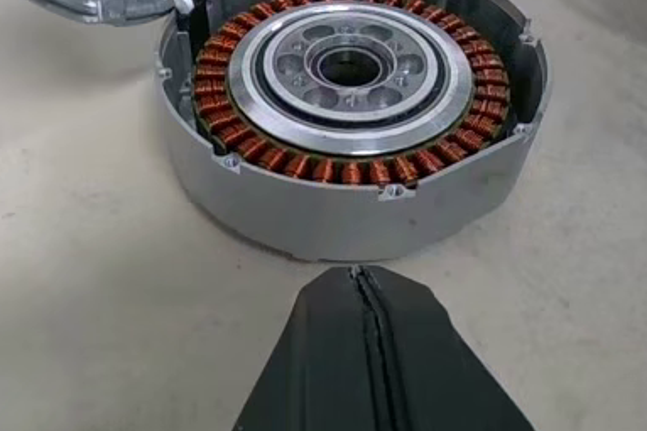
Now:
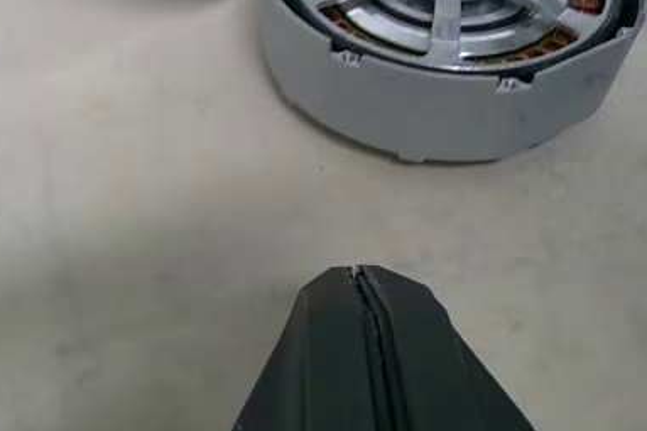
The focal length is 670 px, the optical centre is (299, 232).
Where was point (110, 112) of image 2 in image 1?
[7, 216]
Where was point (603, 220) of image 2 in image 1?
[515, 304]
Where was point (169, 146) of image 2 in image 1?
[70, 251]
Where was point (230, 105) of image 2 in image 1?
[134, 201]
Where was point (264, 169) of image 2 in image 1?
[169, 271]
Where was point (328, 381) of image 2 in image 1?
on the gripper
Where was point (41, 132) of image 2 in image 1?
out of view
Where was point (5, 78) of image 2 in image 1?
out of view
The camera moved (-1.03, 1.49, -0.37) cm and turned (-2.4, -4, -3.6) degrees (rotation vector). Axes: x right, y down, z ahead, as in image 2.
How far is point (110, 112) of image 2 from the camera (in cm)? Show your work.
Same point in image 1: (7, 216)
Lens distortion: small
Corrected for the turn = (7, 216) rotated by (2.4, 4, 3.6) degrees = (63, 172)
Disparity in y = 172 - 112 = 60 px
Pixels from centre = 172 - 232 = -60 px
Depth = (focal length * move down - pixels from centre * move ahead) / disparity = (670 * 1.49 - (-60) * (-0.37)) / 60 = (998.3 - 22.2) / 60 = 976.1 / 60 = 16.3 cm
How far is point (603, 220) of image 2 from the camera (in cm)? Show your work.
Same point in image 1: (515, 304)
Lens distortion: small
Corrected for the turn = (515, 304) rotated by (2.4, 4, 3.6) degrees = (563, 292)
Disparity in y = 292 - 220 = 72 px
Pixels from centre = 292 - 232 = 60 px
Depth = (focal length * move down - pixels from centre * move ahead) / disparity = (670 * 1.49 - 60 * (-0.37)) / 72 = (998.3 - (-22.2)) / 72 = 1020.5 / 72 = 14.2 cm
